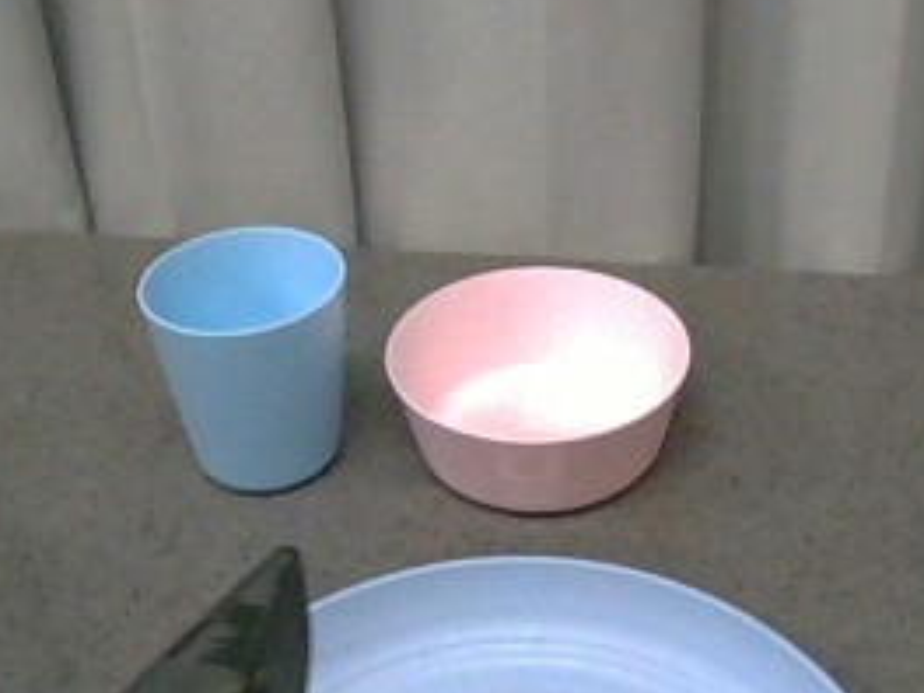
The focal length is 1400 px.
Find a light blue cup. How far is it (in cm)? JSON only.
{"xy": [260, 341], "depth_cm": 50.4}
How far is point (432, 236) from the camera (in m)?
0.731
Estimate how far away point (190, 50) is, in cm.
66.6
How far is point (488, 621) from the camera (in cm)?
46.4
